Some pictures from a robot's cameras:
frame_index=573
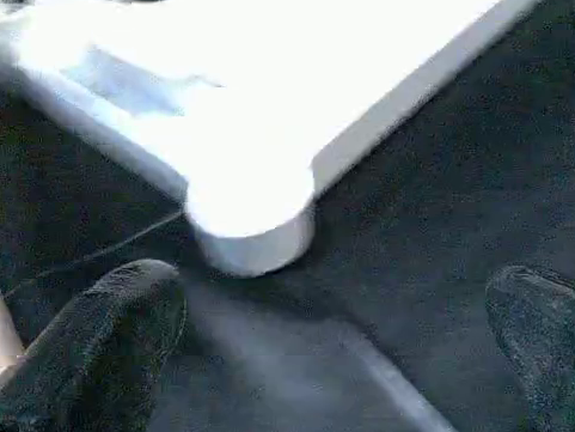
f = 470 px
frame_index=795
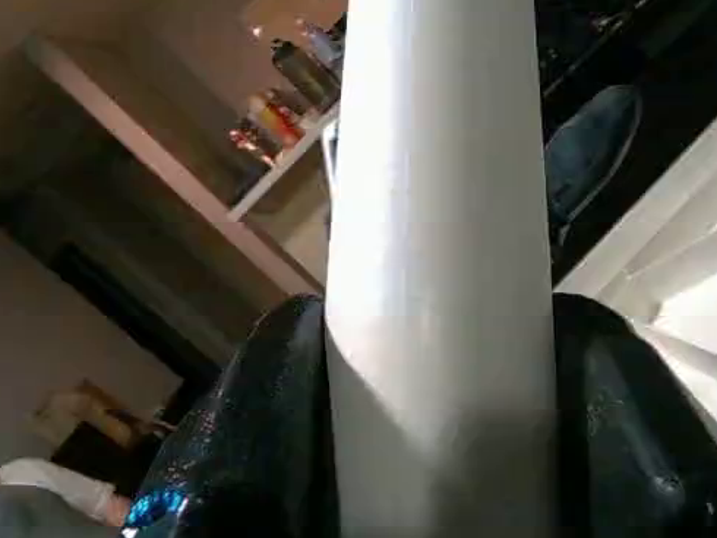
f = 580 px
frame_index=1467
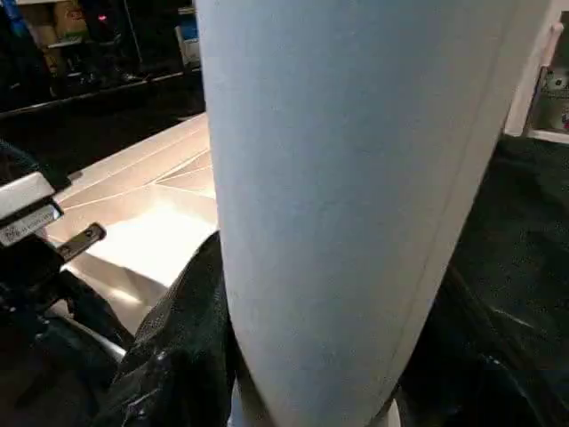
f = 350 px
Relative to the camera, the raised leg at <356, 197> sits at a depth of 0.049 metres.
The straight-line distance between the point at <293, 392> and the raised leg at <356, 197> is 0.044 metres.
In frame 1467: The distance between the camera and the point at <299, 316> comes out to 0.061 metres.
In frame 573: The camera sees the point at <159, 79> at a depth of 0.350 metres.
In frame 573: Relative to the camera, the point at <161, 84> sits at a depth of 0.350 metres.
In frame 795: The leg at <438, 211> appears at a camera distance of 0.089 metres.
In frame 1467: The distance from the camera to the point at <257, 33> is 0.043 metres.
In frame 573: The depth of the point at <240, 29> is 0.393 metres.
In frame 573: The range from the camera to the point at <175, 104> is 0.350 metres.
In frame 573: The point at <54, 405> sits 0.057 metres from the camera.
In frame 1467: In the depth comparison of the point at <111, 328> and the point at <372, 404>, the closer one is the point at <372, 404>.
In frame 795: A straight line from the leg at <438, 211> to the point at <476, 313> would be 0.017 metres long.
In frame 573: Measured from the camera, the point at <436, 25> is 0.378 metres away.
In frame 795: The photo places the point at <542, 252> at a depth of 0.094 metres.
